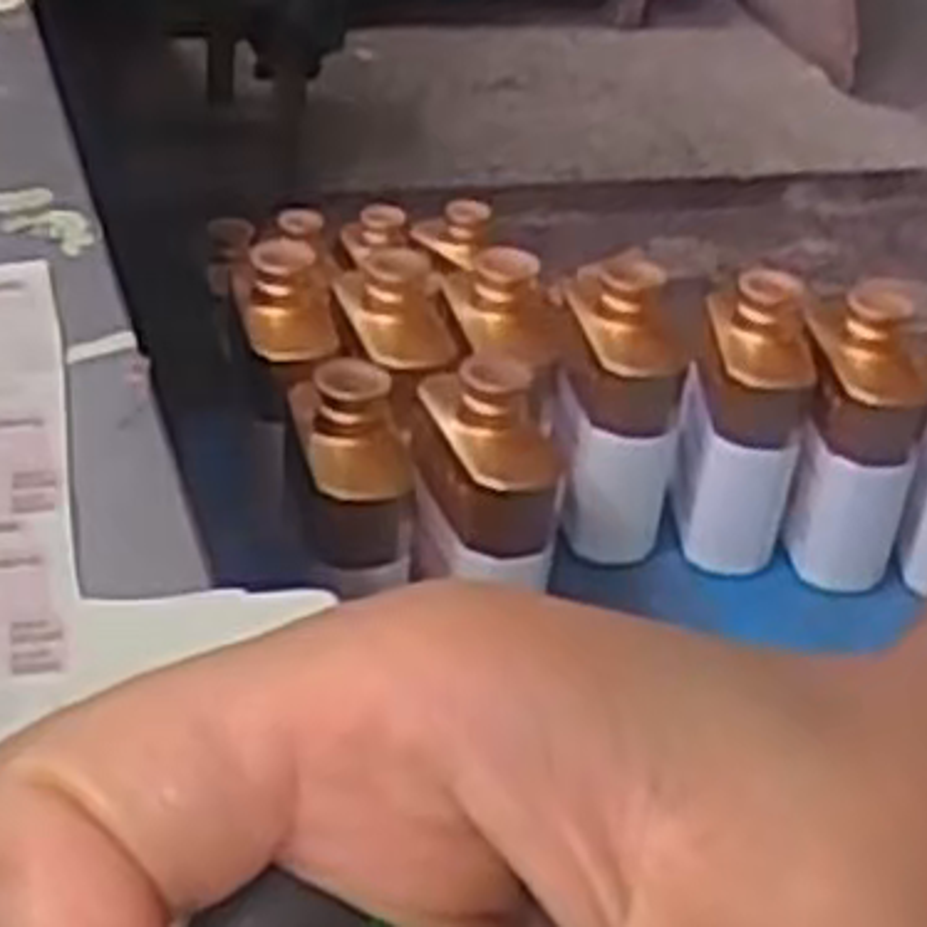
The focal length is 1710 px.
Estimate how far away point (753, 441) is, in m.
1.040
